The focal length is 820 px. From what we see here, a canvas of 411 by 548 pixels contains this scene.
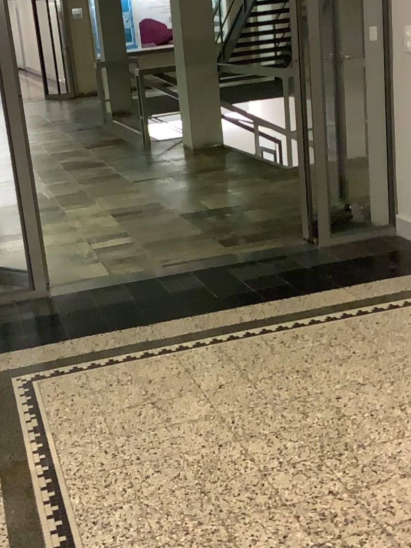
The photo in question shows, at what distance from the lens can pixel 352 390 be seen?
123 inches

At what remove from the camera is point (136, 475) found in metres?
2.69

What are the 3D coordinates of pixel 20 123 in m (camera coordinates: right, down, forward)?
(-0.98, -0.80, 4.27)

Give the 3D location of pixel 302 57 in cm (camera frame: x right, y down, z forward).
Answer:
(56, -125, 471)

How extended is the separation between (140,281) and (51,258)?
2.40 ft

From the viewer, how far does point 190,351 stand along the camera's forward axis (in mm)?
3647

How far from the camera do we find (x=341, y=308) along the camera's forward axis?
393 centimetres

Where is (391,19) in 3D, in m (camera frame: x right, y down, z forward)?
(1.03, -1.42, 4.56)

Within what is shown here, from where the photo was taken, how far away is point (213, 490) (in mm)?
2567

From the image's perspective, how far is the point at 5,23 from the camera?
4115 millimetres

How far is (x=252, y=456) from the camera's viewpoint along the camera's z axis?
274cm

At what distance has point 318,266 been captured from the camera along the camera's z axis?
4.52m

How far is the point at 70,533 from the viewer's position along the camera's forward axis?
7.90 ft
